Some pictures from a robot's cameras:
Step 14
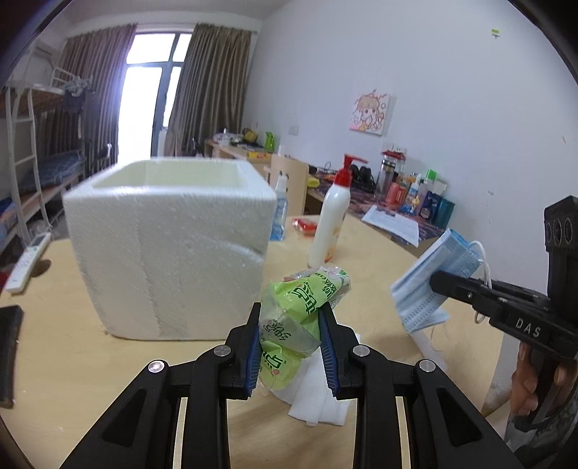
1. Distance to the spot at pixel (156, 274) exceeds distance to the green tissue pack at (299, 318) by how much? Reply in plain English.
About 5.9 cm.
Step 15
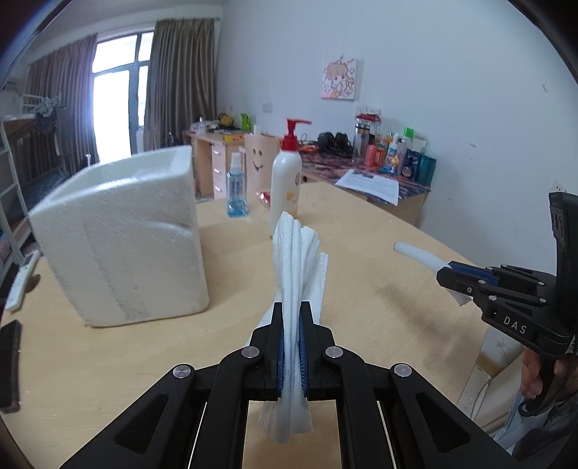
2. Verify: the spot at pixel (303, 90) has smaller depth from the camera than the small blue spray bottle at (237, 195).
no
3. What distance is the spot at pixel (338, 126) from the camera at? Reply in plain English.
The spot at pixel (338, 126) sits about 125.1 cm away.
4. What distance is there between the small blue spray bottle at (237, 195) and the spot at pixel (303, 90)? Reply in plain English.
Somewhere around 147.5 cm.
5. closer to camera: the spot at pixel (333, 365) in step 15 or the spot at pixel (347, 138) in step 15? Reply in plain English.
Looks like the spot at pixel (333, 365) in step 15.
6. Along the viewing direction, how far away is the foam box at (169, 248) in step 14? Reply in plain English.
Estimated at 14.7 cm.
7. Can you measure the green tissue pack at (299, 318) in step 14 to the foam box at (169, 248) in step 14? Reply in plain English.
Approximately 11.2 cm.
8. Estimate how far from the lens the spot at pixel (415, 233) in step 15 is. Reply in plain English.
45.2 cm from the camera.
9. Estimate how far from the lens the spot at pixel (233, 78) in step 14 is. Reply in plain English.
Somewhere near 257.4 cm.
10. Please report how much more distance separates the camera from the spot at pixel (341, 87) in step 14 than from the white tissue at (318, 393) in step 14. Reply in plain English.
Close to 115.5 cm.
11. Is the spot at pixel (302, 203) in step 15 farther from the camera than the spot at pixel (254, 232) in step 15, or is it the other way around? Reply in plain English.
The spot at pixel (302, 203) in step 15 is the more distant one.
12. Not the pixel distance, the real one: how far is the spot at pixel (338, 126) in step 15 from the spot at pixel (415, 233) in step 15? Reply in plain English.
Around 110.6 cm, point to point.
